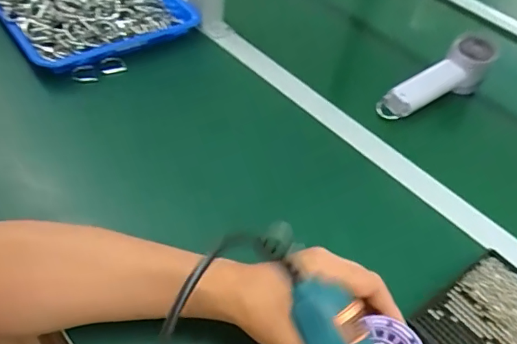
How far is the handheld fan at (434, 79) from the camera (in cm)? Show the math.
Edge pixels: (390, 120), (492, 41)
True size ≈ 18.2 cm
Size in pixels = √((492 − 390)² + (120 − 41)²) = 129 px
Focal length ≈ 450 px
Depth = focal length × true size ÷ size in pixels = 450 × 18.2 ÷ 129 = 63.5 cm
